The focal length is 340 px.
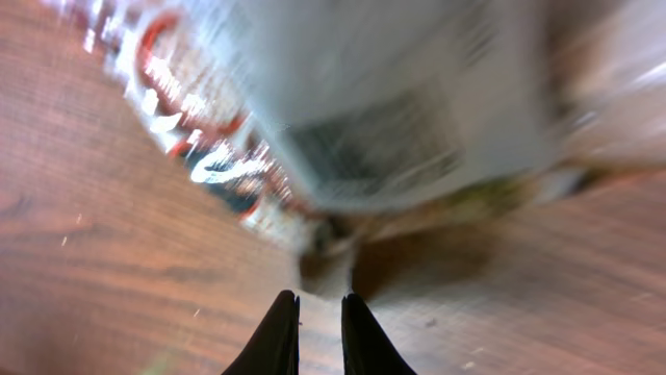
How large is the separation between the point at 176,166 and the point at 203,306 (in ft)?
0.20

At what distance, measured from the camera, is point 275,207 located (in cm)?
9.4

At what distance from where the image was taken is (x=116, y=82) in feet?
0.30

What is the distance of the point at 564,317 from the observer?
0.08m

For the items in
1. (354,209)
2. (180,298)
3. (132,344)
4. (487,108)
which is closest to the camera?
(487,108)

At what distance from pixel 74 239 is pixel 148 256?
3.6 centimetres

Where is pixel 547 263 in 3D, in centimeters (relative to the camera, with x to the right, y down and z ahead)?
(5.0, 1.8, 7.8)

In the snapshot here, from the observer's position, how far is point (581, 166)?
0.07 meters

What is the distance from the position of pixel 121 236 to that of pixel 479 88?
0.13 m

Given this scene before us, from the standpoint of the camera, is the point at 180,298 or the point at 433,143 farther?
the point at 180,298

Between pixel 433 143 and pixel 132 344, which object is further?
pixel 132 344

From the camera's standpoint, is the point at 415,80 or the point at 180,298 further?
the point at 180,298

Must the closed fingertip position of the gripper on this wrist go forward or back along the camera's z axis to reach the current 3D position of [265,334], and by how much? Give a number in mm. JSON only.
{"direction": "back", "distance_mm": 26}

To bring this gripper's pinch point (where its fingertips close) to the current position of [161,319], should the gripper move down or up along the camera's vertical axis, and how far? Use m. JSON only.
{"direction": "down", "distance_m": 0.022}

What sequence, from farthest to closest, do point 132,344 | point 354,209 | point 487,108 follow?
1. point 132,344
2. point 354,209
3. point 487,108

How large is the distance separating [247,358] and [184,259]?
2.68 inches

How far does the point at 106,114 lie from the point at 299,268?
72mm

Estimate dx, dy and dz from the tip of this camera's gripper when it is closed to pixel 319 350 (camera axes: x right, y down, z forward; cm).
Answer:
(-0.3, 2.3, 2.4)

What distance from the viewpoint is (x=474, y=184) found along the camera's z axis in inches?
2.91

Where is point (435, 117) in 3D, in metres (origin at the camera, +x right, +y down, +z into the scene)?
(0.022, -0.014, 0.069)

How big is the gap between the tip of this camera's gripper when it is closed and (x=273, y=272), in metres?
0.02

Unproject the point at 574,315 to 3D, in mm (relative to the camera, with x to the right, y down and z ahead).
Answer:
(60, 32, 82)

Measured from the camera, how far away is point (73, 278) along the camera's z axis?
0.486 ft

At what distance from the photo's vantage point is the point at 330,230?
3.63 inches

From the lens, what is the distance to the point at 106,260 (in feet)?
0.44

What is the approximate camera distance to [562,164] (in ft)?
0.22
